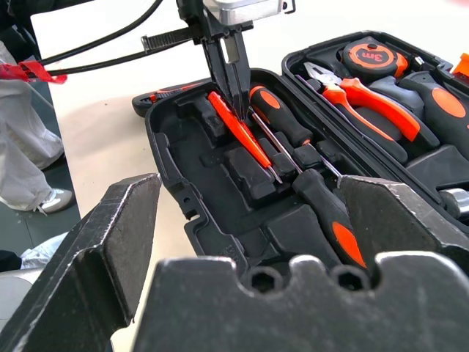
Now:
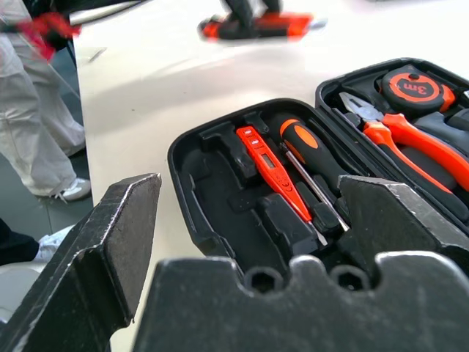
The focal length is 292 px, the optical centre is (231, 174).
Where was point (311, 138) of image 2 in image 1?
[275, 101]
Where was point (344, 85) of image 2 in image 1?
[308, 56]
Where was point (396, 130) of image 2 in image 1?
[351, 91]
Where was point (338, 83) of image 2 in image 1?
[303, 54]
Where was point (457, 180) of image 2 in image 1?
[402, 132]
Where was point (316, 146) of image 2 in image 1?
[278, 106]
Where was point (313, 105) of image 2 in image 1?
[279, 74]
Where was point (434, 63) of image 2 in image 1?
[391, 34]
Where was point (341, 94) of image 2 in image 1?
[305, 63]
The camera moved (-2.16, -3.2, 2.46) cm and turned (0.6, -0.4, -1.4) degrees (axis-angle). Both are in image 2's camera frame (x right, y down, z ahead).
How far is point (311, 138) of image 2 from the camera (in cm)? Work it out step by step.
Match in image 1: (275, 101)
Lens distortion: small
Corrected for the turn = (275, 101) rotated by (-0.6, 0.4, 1.4) degrees = (279, 105)
Shift in y = 105 - 138 = -33 px
Pixels from centre = 105 - 174 = -69 px
Depth = (focal length * move down - pixels from centre * move ahead) / shift = (292 * (-3.2) - (-69) * 2.46) / (-33) = (-934.4 - (-169.74)) / (-33) = -764.66 / (-33) = 23.2 cm
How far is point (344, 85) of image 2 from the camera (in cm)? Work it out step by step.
Match in image 1: (308, 56)
Lens distortion: small
Corrected for the turn = (308, 56) rotated by (-0.6, 0.4, 1.4) degrees = (313, 61)
Shift in x = 313 - 344 = -31 px
Pixels from centre = 313 - 231 = 82 px
Depth = (focal length * move right - pixels from centre * move ahead) / shift = (292 * (-2.16) - 82 * 2.46) / (-31) = (-630.72 - 201.72) / (-31) = -832.44 / (-31) = 26.9 cm
